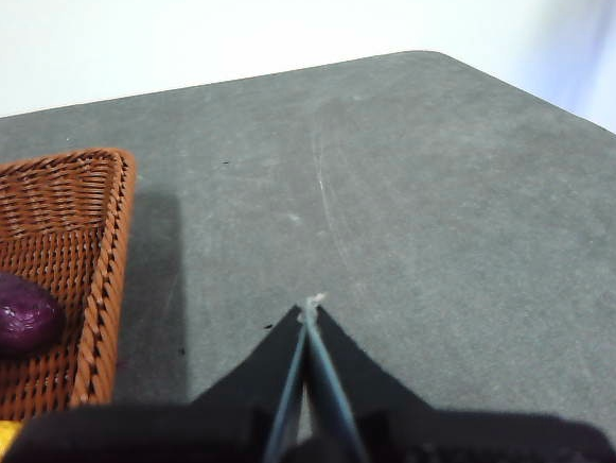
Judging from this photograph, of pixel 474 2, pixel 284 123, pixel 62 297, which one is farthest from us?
pixel 474 2

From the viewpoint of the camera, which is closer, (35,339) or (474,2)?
(35,339)

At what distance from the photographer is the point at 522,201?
385mm

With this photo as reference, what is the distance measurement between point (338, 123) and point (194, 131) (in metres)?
0.170

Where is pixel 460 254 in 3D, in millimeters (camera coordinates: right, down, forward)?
(108, 16, 337)

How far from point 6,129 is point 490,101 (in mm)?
606

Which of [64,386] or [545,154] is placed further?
[545,154]

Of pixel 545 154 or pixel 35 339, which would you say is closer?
pixel 35 339

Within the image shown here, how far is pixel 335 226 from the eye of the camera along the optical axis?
0.379m

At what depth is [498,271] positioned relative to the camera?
0.319 metres

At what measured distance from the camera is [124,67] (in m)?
0.671

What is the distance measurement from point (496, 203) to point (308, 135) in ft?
0.739

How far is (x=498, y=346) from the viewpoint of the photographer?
0.879 feet

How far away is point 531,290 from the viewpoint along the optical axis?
0.991 feet

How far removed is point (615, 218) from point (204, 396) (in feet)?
1.210

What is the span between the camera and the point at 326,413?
102 millimetres

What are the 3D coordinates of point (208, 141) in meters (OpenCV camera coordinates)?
(-0.112, -0.101, 0.537)

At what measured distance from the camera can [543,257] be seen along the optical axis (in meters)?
0.326

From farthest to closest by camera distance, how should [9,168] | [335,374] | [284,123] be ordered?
[284,123] > [9,168] > [335,374]

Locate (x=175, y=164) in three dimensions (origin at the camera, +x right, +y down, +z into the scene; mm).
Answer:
(-137, -70, 496)

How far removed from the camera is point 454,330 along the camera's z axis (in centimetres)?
28.0

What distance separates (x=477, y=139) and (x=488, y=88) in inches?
6.08

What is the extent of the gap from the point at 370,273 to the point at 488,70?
2.130 feet
